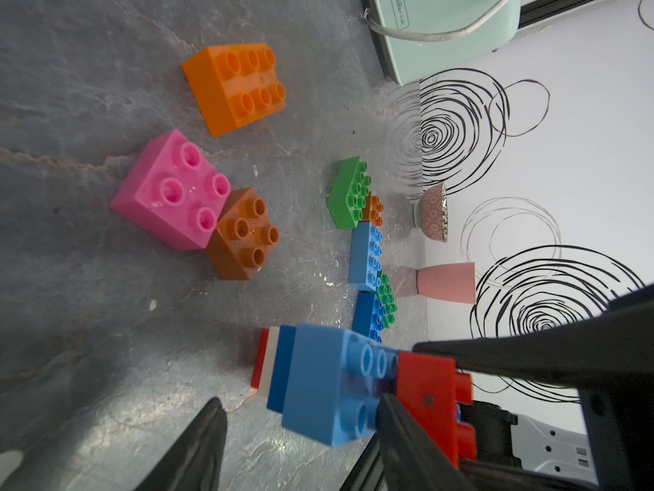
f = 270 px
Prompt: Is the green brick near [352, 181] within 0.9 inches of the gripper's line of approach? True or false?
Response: false

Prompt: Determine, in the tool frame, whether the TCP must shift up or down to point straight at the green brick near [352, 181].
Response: You'd move up.

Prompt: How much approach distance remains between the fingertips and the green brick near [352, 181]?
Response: Looks like 19.0 centimetres.

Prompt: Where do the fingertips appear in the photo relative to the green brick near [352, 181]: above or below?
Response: The fingertips appear below the green brick near [352, 181] in the photo.

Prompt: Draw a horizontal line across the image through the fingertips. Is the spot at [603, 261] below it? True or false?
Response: False.

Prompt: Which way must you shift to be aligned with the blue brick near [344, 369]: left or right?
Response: From what I can see, right.

